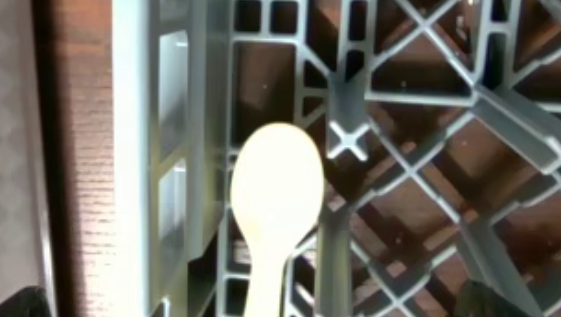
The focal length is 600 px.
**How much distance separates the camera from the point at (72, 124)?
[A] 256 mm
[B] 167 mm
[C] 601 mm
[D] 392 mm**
A

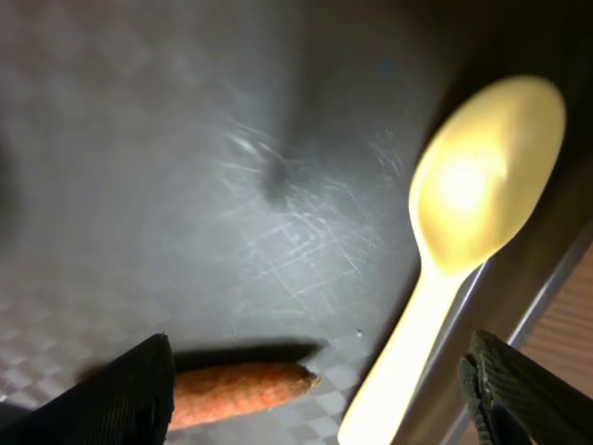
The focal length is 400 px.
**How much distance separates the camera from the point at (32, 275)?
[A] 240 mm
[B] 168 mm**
B

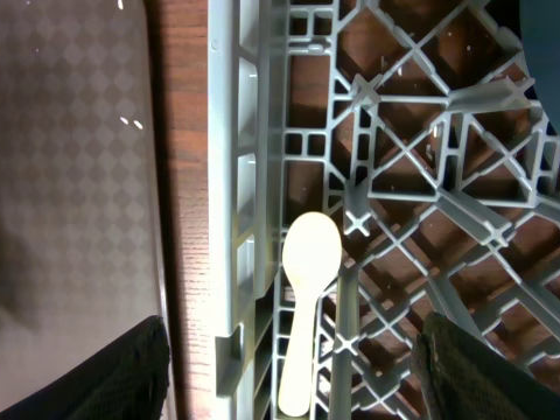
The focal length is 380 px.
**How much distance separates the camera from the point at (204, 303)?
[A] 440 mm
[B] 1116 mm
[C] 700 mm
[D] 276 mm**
D

